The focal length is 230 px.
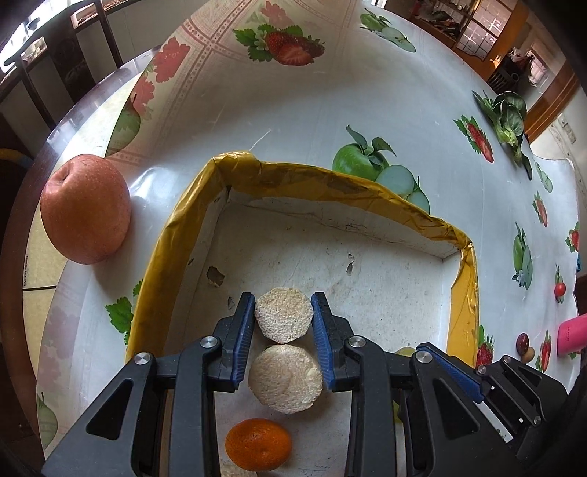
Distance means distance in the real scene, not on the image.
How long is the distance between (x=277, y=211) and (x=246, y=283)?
1.92 inches

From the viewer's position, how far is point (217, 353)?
73 mm

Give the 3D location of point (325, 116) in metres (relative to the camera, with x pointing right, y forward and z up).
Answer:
(0.036, 0.163, 0.102)

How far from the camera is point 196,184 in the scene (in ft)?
0.325

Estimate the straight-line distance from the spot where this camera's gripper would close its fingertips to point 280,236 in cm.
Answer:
3.9

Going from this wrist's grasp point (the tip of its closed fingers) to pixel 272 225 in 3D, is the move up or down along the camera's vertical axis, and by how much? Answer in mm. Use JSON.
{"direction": "up", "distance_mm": 44}

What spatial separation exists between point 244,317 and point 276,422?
0.262 feet

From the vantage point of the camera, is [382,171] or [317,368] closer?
[317,368]

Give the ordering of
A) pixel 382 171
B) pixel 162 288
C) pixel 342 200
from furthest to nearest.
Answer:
pixel 382 171
pixel 342 200
pixel 162 288

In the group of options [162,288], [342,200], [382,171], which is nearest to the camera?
[162,288]

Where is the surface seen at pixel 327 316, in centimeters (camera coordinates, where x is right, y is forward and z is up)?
(2.0, 9.5, -3.4)

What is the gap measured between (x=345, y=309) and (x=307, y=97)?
0.558ft

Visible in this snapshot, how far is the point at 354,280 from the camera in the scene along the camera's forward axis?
0.140 m

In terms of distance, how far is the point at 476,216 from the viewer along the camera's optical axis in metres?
0.163

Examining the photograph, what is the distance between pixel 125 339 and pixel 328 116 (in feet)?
0.741

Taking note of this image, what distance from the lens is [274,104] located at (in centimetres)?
16.3

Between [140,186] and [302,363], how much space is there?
16.3 centimetres

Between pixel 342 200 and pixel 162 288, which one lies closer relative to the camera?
pixel 162 288

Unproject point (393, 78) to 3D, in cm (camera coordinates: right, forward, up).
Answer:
(12.0, 17.4, 17.4)

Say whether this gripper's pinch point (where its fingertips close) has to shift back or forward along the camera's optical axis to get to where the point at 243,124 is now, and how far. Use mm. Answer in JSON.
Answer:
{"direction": "forward", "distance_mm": 28}

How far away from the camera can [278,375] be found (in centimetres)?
9.3

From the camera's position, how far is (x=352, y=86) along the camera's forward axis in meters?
0.169

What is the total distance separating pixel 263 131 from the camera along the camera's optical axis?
0.159m

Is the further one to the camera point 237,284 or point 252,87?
point 252,87

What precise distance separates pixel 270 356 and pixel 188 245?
6.6 cm

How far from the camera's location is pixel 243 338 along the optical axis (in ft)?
0.272

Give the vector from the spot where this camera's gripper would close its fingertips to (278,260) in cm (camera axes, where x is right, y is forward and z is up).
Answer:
(-0.2, 0.7, 2.3)
